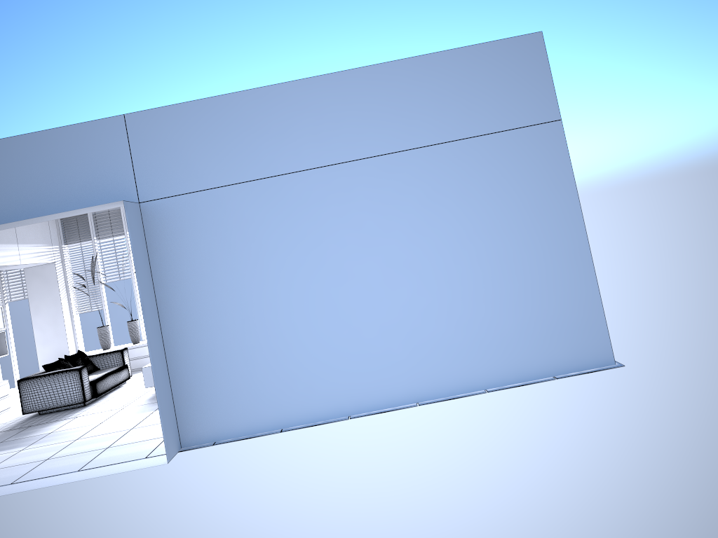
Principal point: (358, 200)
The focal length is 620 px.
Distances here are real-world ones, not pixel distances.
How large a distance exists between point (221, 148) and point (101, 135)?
44.1 inches

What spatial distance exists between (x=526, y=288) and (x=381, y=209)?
1462 mm

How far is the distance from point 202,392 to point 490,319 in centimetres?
264

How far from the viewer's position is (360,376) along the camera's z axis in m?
5.47

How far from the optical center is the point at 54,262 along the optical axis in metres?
11.5

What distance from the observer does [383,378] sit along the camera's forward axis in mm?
5464

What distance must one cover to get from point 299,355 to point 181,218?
163 cm

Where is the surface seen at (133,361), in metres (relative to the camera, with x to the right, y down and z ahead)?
(-4.04, 2.89, 11.08)

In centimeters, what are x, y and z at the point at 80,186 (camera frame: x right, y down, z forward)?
(-254, -12, 564)

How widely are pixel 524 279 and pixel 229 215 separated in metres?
2.71

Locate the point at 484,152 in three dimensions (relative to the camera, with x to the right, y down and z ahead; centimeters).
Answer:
(113, -43, 558)

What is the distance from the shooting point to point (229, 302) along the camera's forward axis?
5.54m

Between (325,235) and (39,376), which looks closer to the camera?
(325,235)

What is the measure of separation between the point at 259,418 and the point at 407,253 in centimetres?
196

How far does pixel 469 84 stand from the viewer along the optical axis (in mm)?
5619

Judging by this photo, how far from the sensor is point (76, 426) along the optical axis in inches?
286

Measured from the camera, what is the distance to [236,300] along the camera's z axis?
554 cm

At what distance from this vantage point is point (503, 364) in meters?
5.45

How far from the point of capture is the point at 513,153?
5.57 metres

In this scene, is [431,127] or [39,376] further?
[39,376]
